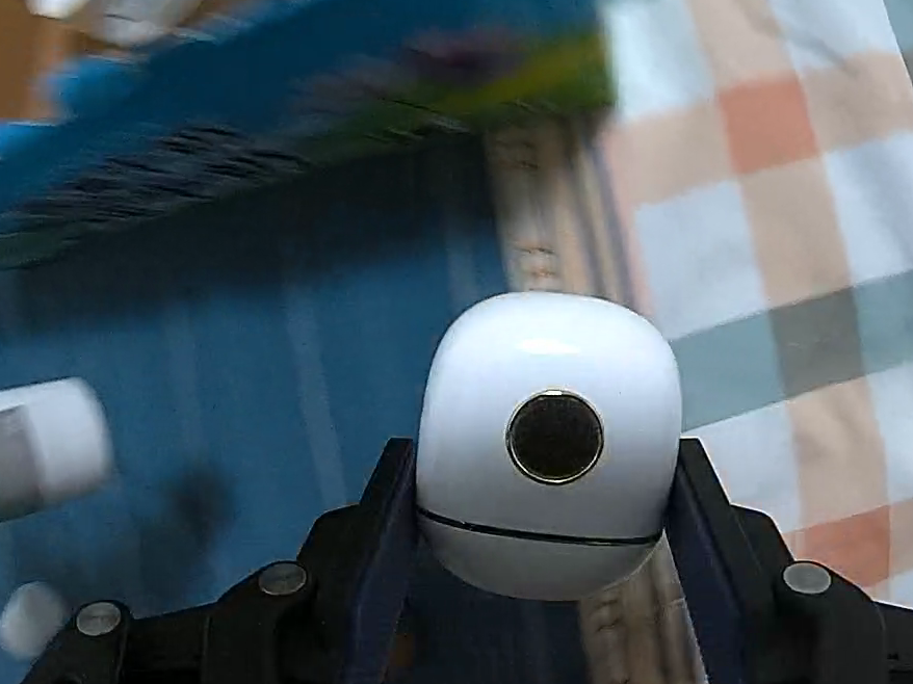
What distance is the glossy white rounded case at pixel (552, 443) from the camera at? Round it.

Around 10cm.

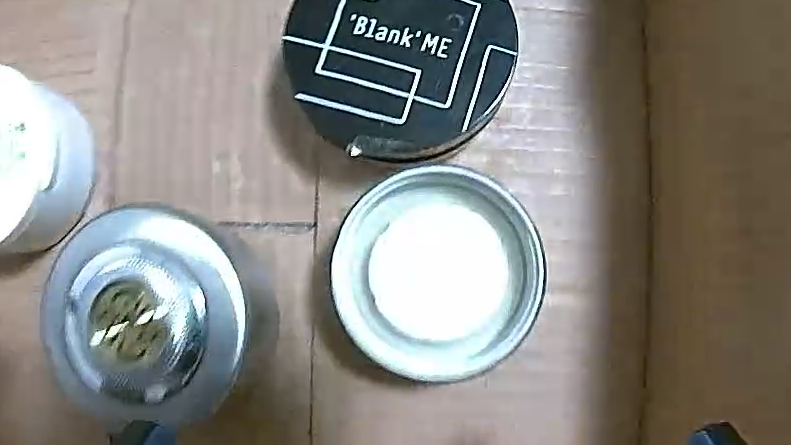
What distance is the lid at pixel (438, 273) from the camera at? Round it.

Around 18cm.

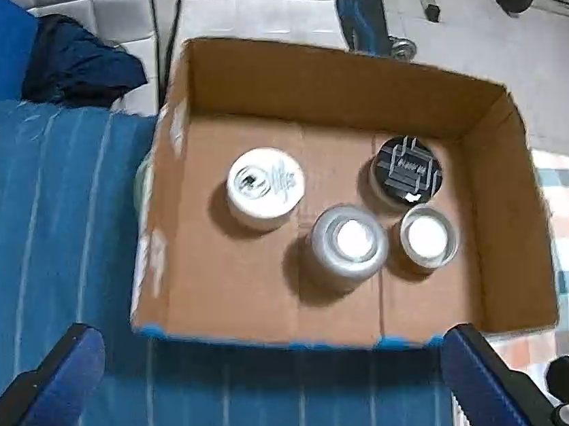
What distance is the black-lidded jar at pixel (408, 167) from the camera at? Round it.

Around 41cm.

